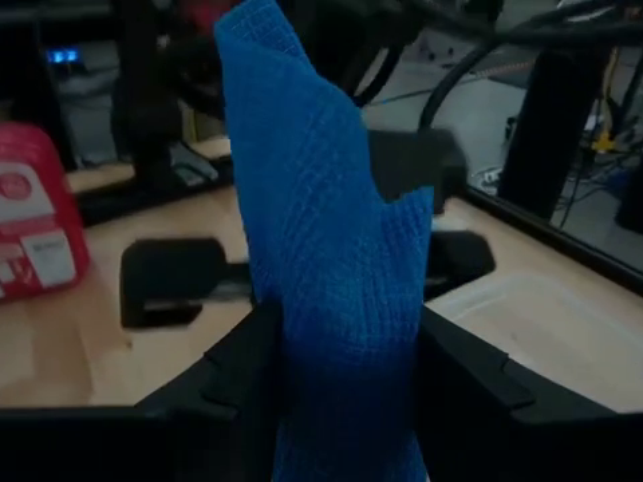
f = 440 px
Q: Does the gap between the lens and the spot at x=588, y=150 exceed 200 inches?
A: no
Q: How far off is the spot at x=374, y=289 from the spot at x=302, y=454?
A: about 1.5 inches
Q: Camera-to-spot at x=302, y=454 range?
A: about 3.5 inches
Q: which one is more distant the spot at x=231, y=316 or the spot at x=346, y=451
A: the spot at x=231, y=316
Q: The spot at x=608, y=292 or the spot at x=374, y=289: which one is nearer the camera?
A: the spot at x=374, y=289
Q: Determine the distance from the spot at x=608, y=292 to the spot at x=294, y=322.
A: about 20.0 inches
